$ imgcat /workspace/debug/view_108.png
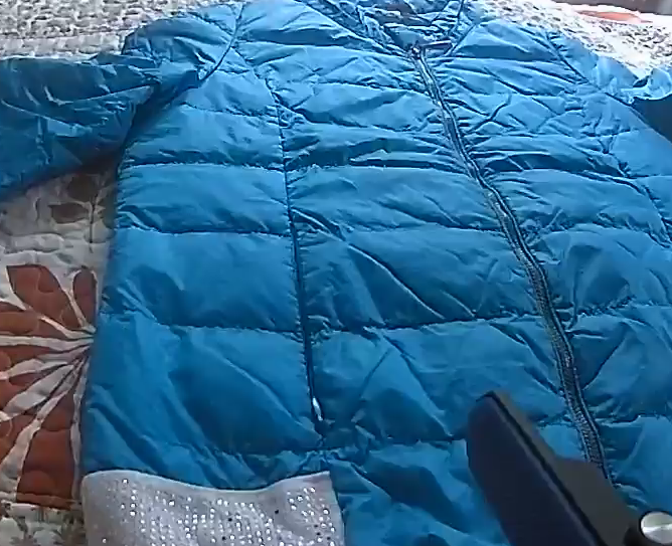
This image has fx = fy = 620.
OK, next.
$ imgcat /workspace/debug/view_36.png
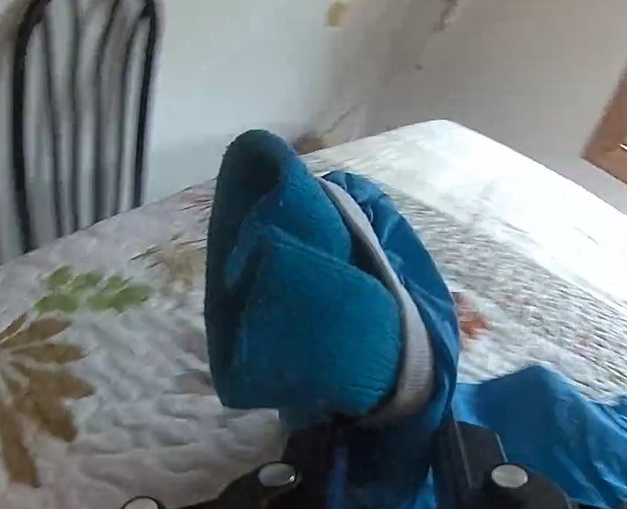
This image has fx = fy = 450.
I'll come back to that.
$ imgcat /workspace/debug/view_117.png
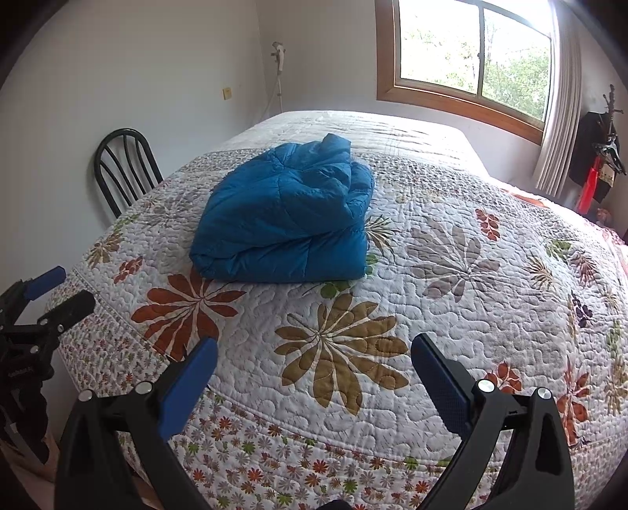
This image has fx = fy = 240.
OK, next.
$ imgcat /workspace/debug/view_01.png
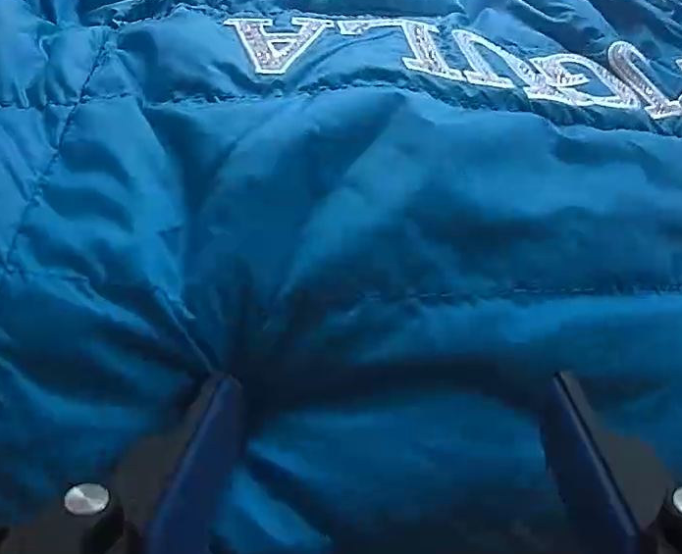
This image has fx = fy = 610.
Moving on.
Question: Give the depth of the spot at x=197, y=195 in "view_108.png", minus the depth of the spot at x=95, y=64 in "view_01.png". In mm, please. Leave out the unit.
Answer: 182

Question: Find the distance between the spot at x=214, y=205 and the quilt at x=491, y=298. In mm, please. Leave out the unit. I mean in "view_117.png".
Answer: 408

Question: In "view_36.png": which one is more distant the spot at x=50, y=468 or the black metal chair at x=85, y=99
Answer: black metal chair at x=85, y=99

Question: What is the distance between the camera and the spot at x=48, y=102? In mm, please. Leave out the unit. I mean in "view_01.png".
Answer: 156

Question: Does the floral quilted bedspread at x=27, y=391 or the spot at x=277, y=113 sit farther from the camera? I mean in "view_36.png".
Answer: spot at x=277, y=113

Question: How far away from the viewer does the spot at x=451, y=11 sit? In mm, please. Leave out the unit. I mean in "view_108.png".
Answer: 610

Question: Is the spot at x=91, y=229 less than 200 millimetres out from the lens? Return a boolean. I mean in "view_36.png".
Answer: False

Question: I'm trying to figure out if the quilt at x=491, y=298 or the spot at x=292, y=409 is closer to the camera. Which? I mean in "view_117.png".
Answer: spot at x=292, y=409

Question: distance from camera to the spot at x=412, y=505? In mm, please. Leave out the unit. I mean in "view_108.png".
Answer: 238

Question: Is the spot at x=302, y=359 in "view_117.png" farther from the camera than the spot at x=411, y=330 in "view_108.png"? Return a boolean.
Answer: False

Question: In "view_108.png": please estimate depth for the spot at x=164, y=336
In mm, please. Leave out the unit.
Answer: 281

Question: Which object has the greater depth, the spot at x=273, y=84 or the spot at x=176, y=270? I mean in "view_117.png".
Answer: spot at x=273, y=84

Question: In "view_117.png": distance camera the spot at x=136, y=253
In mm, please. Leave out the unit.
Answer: 403

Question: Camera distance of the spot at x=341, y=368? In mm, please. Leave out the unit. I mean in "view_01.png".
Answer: 128

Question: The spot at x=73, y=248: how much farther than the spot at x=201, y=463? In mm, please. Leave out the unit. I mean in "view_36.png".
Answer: 132

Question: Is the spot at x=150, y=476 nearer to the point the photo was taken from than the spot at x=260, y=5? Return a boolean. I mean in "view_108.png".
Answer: True

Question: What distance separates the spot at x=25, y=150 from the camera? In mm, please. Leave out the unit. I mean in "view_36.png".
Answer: 737

